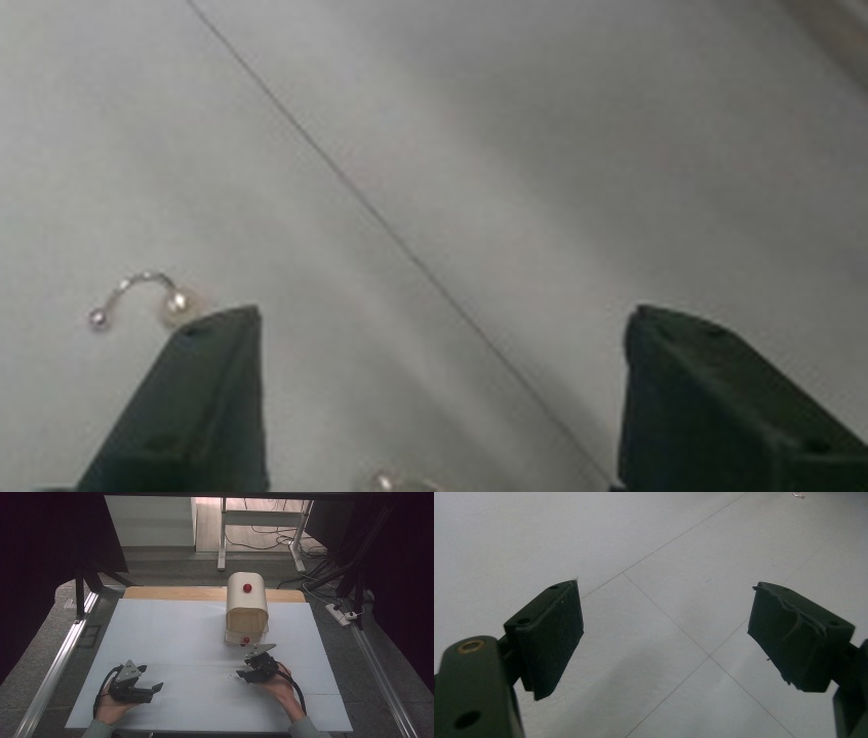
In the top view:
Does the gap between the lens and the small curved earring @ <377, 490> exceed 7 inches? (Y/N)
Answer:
N
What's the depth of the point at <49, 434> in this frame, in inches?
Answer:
4.6
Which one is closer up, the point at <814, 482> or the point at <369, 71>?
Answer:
point at <814, 482>
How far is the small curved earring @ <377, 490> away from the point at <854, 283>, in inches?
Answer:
3.1
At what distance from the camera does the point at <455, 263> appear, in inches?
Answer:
5.2
